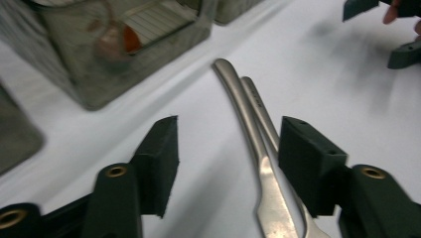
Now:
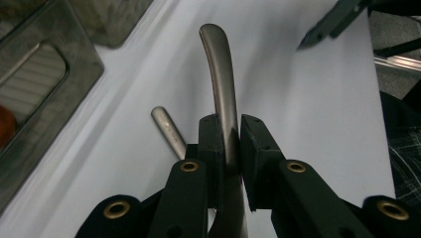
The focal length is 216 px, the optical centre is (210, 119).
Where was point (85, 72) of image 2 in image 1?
[201, 29]
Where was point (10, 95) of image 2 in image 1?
[134, 27]
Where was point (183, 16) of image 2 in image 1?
[280, 22]
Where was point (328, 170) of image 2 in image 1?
hidden
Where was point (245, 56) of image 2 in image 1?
[329, 68]
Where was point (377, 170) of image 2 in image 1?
out of view
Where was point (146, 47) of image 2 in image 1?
[246, 33]
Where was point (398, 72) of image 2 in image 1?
out of view
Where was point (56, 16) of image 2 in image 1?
out of view
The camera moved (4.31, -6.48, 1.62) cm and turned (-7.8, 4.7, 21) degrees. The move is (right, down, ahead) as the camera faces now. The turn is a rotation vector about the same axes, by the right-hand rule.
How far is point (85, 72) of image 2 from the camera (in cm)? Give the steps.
In image 1: (201, 29)
Lens distortion: small
Without the rotation = (201, 29) rotated by (7.8, -4.7, -21) degrees = (142, 5)
Parallax in y = 5 - 72 = -67 px
Pixels from centre = 5 - 119 = -114 px
Depth = (focal length * move down - pixels from centre * move ahead) / parallax = (216 * (-6.48) - (-114) * 1.62) / (-67) = (-1399.68 - (-184.68)) / (-67) = -1215 / (-67) = 18.1 cm
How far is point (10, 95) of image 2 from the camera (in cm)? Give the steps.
In image 1: (134, 27)
Lens distortion: small
Without the rotation = (134, 27) rotated by (7.8, -4.7, -21) degrees = (71, 27)
Parallax in y = 27 - 95 = -68 px
Pixels from centre = 27 - 119 = -92 px
Depth = (focal length * move down - pixels from centre * move ahead) / parallax = (216 * (-6.48) - (-92) * 1.62) / (-68) = (-1399.68 - (-149.04)) / (-68) = -1250.64 / (-68) = 18.4 cm
